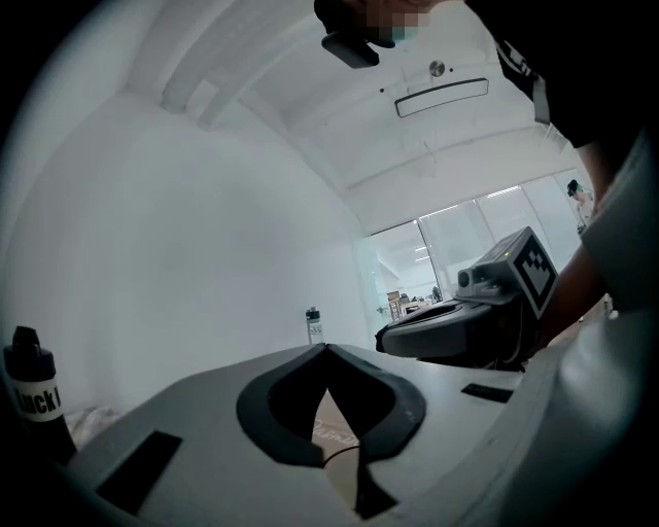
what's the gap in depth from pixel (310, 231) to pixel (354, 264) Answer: I'd say 61.4 centimeters.
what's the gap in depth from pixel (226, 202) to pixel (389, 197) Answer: I'd say 197.5 centimeters.
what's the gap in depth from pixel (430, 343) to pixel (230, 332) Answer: I'd say 35.3 centimeters.
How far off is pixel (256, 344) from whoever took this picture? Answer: The depth is 52.3 centimeters.
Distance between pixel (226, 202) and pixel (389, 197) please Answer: Roughly 264.9 centimeters in a straight line.
